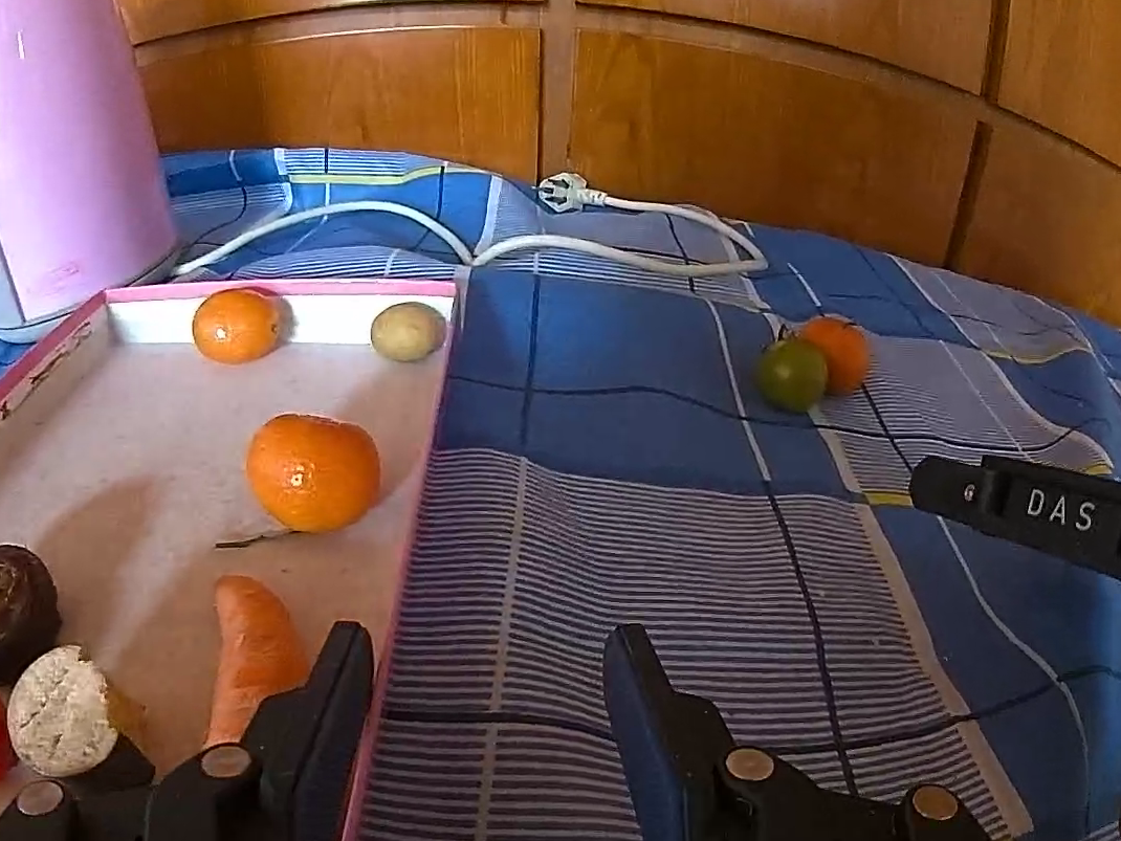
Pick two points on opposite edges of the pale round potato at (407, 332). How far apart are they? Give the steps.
True size ≈ 3.2 cm
Edge pixels: (370, 332), (444, 332)
Size in pixels = 444 - 370 = 74 px
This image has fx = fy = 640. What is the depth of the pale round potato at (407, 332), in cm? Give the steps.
Distance = focal length · true size / size in pixels = 640 · 3.2 / 74 = 27.7 cm
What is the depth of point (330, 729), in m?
0.084
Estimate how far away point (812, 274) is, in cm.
39.2
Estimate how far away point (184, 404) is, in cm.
24.9
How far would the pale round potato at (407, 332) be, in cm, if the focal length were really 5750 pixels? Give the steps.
Distance = focal length · true size / size in pixels = 5750 · 3.2 / 74 = 248.6 cm
